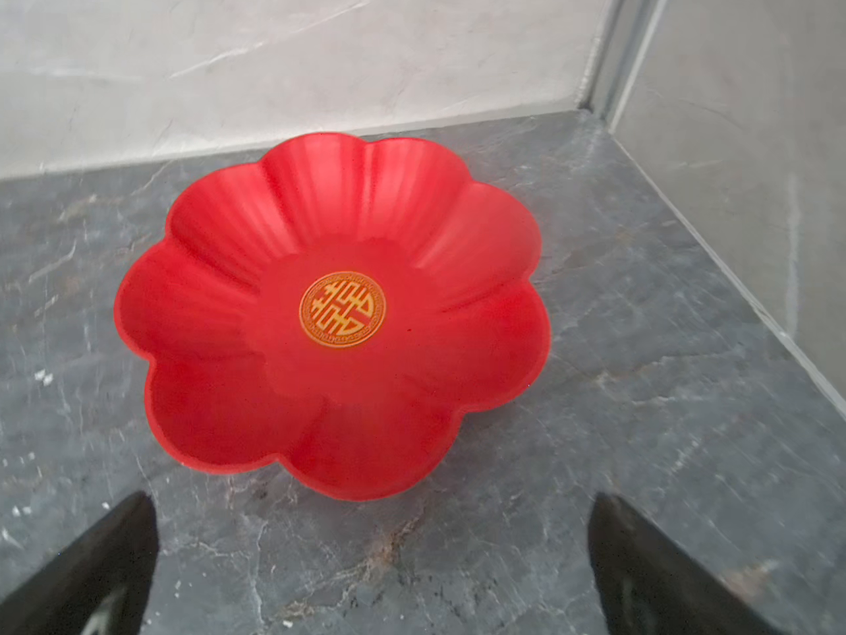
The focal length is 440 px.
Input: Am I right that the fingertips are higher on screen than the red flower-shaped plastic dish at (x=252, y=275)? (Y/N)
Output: N
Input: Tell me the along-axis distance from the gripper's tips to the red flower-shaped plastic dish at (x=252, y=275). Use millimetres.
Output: 227
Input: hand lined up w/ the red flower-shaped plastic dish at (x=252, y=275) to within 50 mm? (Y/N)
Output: N
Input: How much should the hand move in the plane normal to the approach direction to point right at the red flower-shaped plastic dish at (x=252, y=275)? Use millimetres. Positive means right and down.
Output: -91, 70
